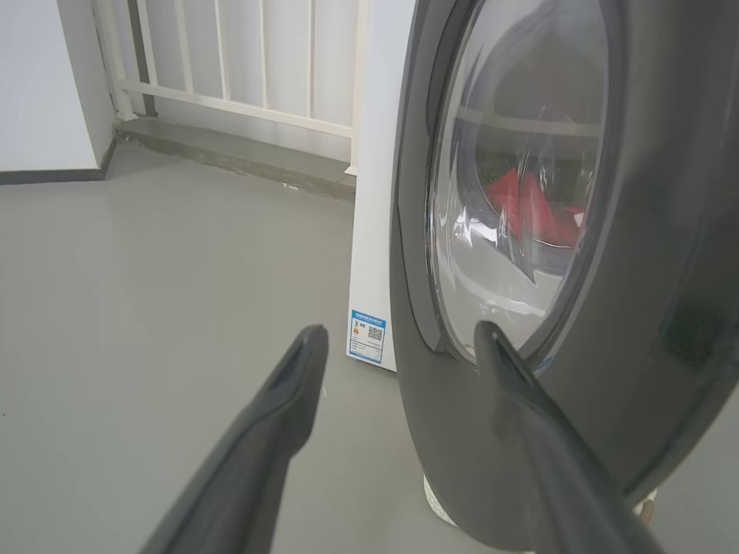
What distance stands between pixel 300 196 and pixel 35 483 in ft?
3.23

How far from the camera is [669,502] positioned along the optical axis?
0.52 meters

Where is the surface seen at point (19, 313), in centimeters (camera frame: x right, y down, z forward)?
(-62.3, 6.6, 71.8)

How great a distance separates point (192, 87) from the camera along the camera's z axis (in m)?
1.44

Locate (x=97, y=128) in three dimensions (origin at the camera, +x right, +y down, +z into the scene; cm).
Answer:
(-86.5, -47.3, 129.9)

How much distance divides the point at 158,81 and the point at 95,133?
1.182 feet

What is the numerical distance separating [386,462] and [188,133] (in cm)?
142.5

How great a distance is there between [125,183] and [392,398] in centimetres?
109.1

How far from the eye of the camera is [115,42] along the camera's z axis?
1432 mm

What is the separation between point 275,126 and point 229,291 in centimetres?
83.8

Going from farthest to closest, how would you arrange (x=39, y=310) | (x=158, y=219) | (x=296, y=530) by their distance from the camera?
(x=158, y=219)
(x=39, y=310)
(x=296, y=530)

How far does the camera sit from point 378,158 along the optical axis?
1.681 feet

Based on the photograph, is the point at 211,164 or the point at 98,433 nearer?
the point at 98,433

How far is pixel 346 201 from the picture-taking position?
1311 millimetres

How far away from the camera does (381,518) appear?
0.48 metres

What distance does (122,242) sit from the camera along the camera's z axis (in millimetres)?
946

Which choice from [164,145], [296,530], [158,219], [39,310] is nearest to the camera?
[296,530]

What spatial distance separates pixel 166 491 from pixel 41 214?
2.919 ft

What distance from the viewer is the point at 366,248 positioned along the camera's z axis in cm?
58.7

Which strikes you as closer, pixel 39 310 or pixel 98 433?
pixel 98 433

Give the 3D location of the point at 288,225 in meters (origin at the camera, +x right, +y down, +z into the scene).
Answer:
(-0.226, -0.143, 1.109)

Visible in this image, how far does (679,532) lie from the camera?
1.585 feet

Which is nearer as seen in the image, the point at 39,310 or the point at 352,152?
the point at 39,310
